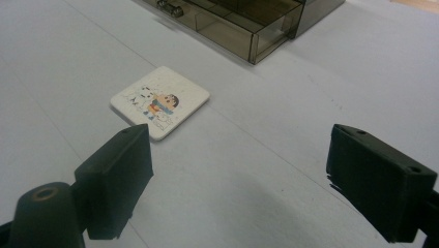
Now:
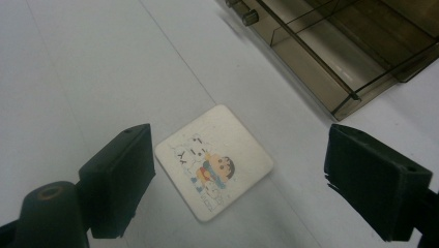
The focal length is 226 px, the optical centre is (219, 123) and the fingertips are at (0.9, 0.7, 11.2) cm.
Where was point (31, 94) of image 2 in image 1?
out of view
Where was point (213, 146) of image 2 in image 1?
[159, 90]
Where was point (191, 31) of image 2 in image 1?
[132, 30]
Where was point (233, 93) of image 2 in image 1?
[172, 60]
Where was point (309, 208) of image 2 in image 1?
[243, 118]
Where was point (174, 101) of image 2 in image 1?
[124, 72]
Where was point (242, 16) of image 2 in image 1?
[171, 11]
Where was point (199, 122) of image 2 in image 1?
[146, 78]
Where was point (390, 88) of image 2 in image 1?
[285, 43]
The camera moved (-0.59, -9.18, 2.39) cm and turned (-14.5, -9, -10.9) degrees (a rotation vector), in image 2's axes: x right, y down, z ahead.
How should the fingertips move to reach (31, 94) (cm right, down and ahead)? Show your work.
Match in image 1: out of view, so can't triangulate
Depth ≈ 17.1 cm
Right of the camera ≈ -14.4 cm
Down from the camera ≈ -2.2 cm
Offset = (right, down, depth) − fingertips = (-14.4, -2.2, 17.1) − (0.9, 0.7, 11.2) = (-15.3, -2.9, 5.9) cm
Between the fingers? no
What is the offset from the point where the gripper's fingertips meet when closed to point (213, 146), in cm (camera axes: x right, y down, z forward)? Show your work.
Match in image 1: (159, 90)
Lens distortion: small
With the camera's turn undone = (159, 90) rotated by (14.5, 9, 10.9) degrees = (206, 22)
Parallax in y = 22 − 146 = -124 px
Pixels from centre = 22 − 123 = -101 px
Depth = (focal length × move down − pixels from centre × move ahead) / parallax = (226 × (-9.18) − (-101) × 2.39) / (-124) = (-2074.68 − (-241.39)) / (-124) = -1833.29 / (-124) = 14.8 cm
Right of the camera = (x − centre x) × depth / focal length = (213 − 219) × 14.8 / 226 = -0.4 cm
Down from the camera = (y − centre y) × depth / focal length = (146 − 123) × 14.8 / 226 = 1.5 cm
Offset = (right, down, depth) − fingertips = (-0.4, 1.5, 14.8) − (0.9, 0.7, 11.2) = (-1.3, 0.8, 3.6) cm
Between the fingers? no
